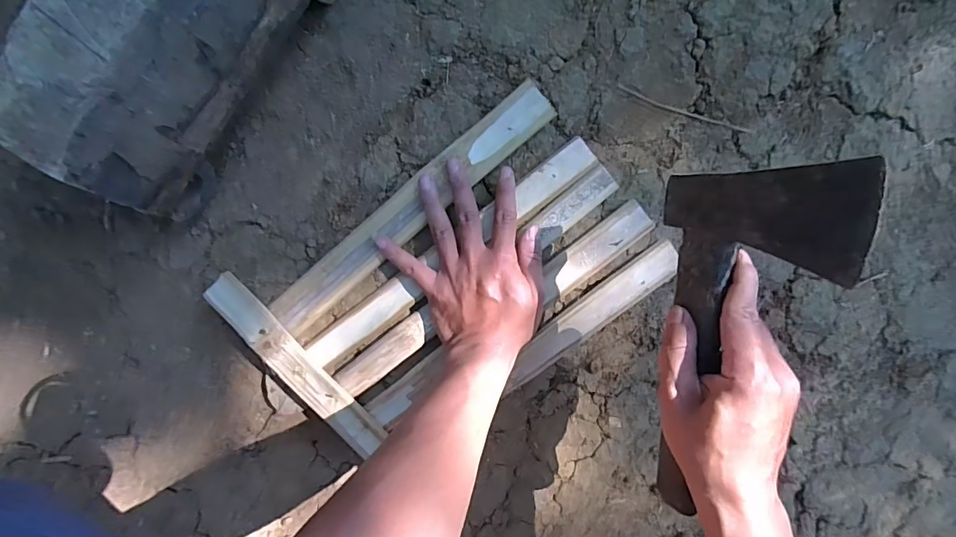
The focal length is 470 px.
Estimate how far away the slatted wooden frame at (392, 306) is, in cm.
43.7
